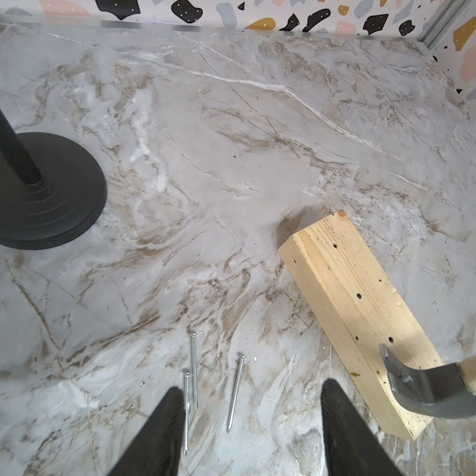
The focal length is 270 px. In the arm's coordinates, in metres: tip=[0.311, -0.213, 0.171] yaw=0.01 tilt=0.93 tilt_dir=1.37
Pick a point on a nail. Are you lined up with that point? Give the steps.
Nail: pixel (241, 356)
Where the gripper would land if it went straight down: (193, 388)
Error right in the picture ≈ 0.042 m
Error up in the picture ≈ 0.026 m
Picture right, in the arm's axes = (cos(yaw), sin(yaw)) = (cos(0.01), sin(0.01)) = (1.000, 0.010)
Picture up, in the arm's axes = (-sin(yaw), cos(yaw)) = (-0.010, 1.000)
Move = error right × picture right + error up × picture up = 0.042 × (1.000, 0.010) + 0.026 × (-0.010, 1.000) = (0.042, 0.026) m
New position = tip + move = (0.311, -0.213) + (0.042, 0.026) = (0.353, -0.187) m
Distance to move = √(0.042² + 0.026²) = 0.049 m
Lined up (within 0.02 m)? 0.049 ≥ 0.02, so no
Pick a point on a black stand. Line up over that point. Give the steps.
Black stand: pixel (32, 182)
Where the gripper would land if it went straight down: (193, 388)
Error right in the picture ≈ -0.157 m
Error up in the picture ≈ 0.157 m
Picture right, in the arm's axes = (cos(yaw), sin(yaw)) = (cos(0.01), sin(0.01)) = (1.000, 0.010)
Picture up, in the arm's axes = (-sin(yaw), cos(yaw)) = (-0.010, 1.000)
Move = error right × picture right + error up × picture up = -0.157 × (1.000, 0.010) + 0.157 × (-0.010, 1.000) = (-0.159, 0.155) m
New position = tip + move = (0.311, -0.213) + (-0.159, 0.155) = (0.152, -0.058) m
Distance to move = √((-0.159)² + 0.155²) = 0.222 m
Already lined up (within 0.02 m)? 0.222 ≥ 0.02, so no
